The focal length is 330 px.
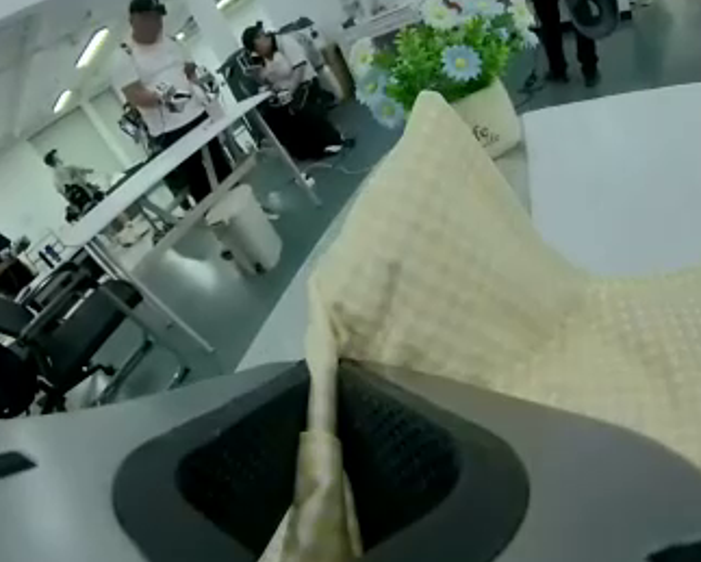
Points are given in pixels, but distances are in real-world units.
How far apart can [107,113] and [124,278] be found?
17.838 ft

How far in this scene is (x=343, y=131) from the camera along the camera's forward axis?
269.3cm

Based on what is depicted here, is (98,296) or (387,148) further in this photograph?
(387,148)

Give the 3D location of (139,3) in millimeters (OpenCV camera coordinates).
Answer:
(-1146, -1431, 1140)

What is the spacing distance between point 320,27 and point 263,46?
1.55 metres

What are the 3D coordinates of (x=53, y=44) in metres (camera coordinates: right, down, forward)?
(-3.403, -2.463, 2.210)

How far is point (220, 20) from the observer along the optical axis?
2706 millimetres

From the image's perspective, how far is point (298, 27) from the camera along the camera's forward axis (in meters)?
2.94

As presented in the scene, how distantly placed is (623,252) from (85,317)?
63.43 inches

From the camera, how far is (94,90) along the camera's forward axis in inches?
160.52

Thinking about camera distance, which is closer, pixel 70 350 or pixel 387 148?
pixel 70 350

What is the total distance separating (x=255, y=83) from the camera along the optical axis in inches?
89.52

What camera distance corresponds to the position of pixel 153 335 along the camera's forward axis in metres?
1.28

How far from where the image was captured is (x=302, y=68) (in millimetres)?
2183

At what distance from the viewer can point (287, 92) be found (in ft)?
7.16

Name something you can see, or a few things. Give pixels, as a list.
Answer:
- checked fabric (508, 309)

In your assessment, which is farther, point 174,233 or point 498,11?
point 174,233

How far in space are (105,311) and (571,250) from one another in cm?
149.2
